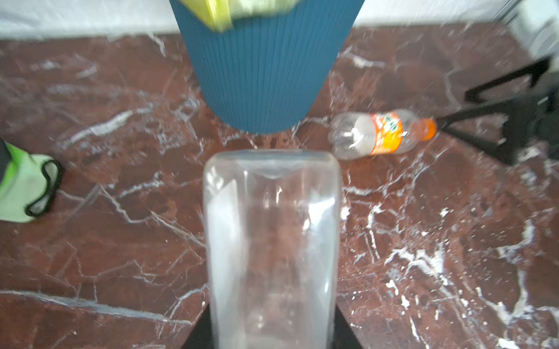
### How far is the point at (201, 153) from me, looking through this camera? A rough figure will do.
The depth is 32 cm.

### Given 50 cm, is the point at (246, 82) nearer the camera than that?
Yes.

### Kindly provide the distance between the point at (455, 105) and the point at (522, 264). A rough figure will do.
Just about 26 cm.

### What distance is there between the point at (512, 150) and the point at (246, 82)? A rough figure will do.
Straight line: 27 cm.

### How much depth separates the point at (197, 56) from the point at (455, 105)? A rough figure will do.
That's about 19 cm.

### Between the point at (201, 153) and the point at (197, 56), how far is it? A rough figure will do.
Roughly 13 cm.

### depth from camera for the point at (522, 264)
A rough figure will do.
33 cm.

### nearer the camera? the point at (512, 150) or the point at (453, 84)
The point at (512, 150) sits closer.

